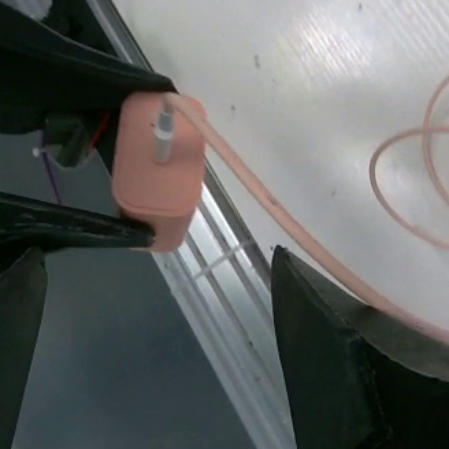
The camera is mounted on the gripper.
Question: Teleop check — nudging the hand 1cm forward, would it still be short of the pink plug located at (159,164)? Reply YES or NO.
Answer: YES.

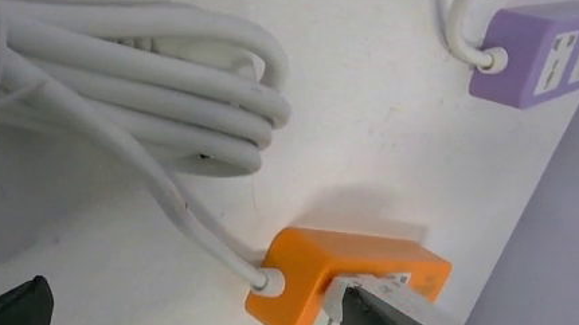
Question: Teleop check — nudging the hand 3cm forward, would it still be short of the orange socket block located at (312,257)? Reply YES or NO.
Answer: YES.

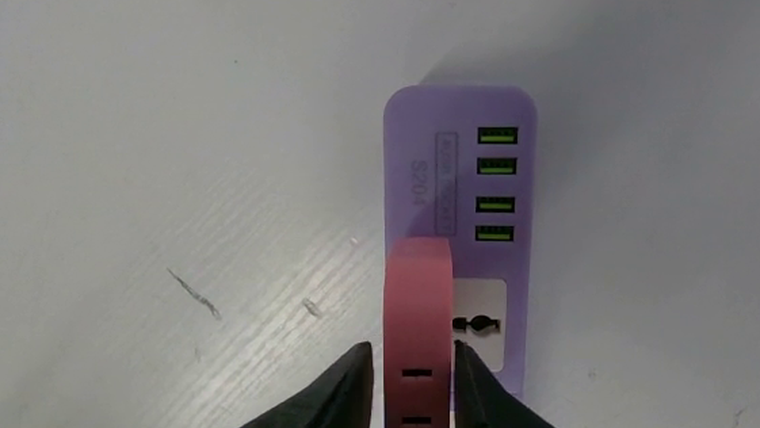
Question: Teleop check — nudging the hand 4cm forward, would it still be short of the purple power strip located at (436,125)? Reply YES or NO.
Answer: YES.

